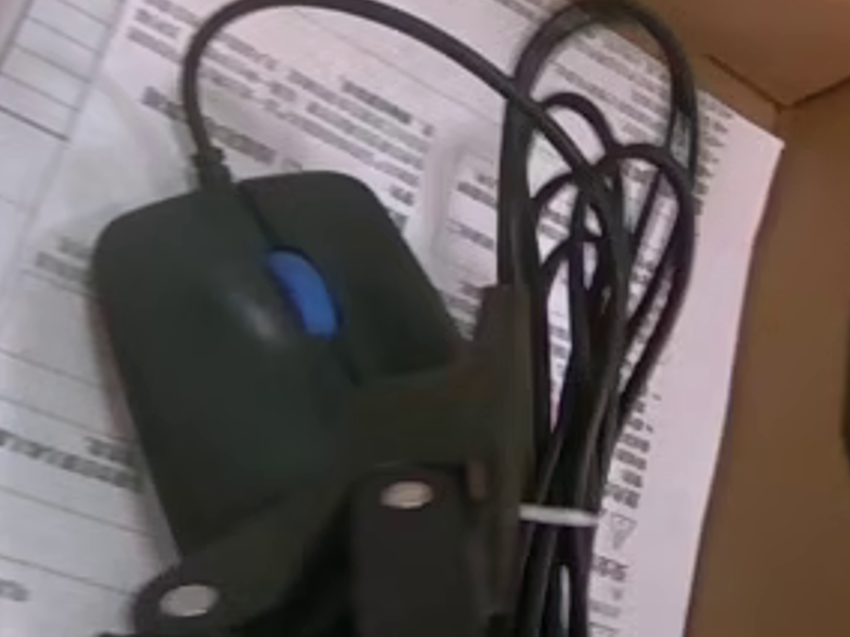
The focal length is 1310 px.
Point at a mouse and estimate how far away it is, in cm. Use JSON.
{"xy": [264, 294], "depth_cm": 20.1}
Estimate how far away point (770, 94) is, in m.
0.294
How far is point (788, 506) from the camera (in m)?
0.258
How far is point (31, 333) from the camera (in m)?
0.202
